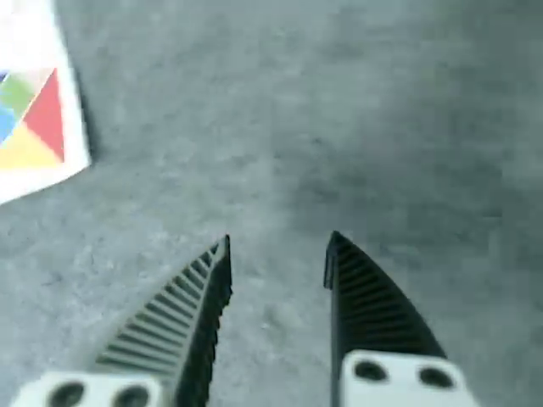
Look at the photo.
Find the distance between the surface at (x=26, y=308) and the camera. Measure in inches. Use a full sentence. The surface at (x=26, y=308) appears at a camera distance of 7.5 inches.
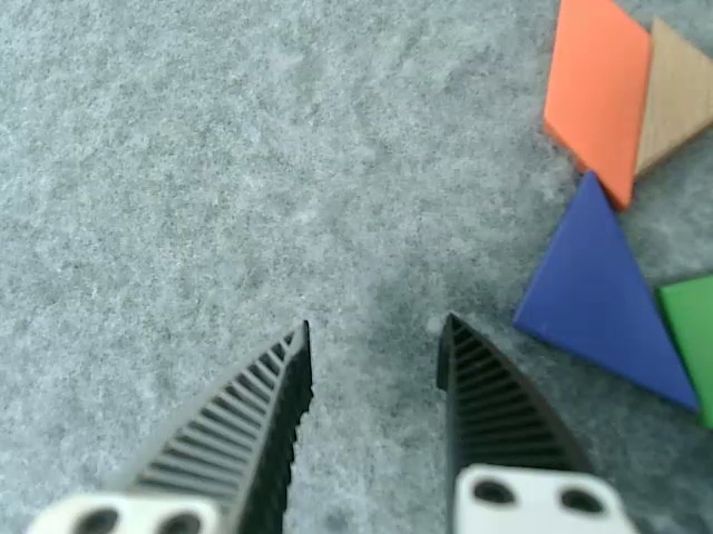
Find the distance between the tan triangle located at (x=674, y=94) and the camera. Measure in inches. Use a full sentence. The tan triangle located at (x=674, y=94) appears at a camera distance of 5.0 inches.
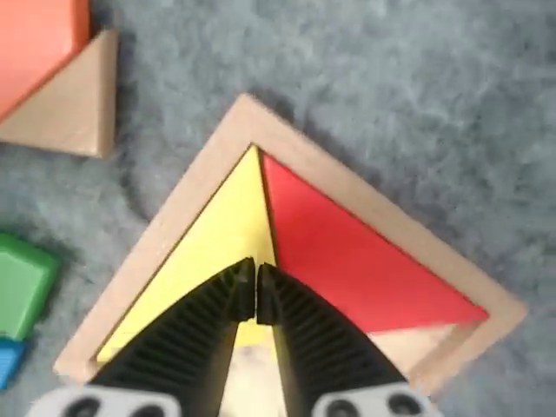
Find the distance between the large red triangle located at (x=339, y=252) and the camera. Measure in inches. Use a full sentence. The large red triangle located at (x=339, y=252) appears at a camera distance of 5.3 inches.
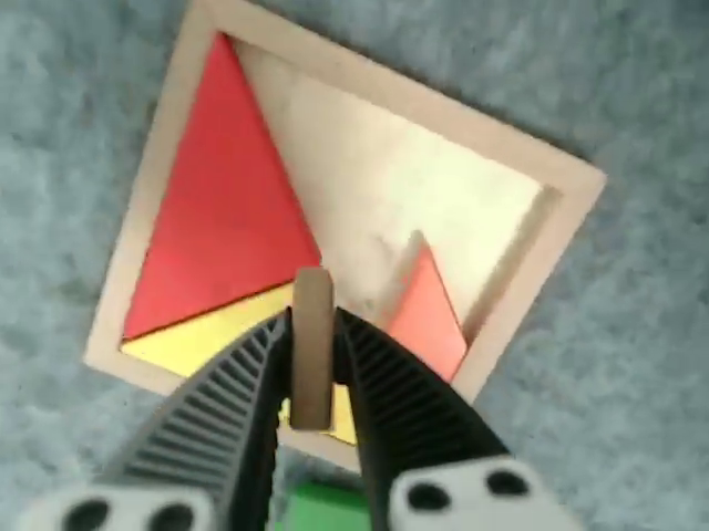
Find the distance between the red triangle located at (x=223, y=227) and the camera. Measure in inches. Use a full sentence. The red triangle located at (x=223, y=227) appears at a camera distance of 5.7 inches.
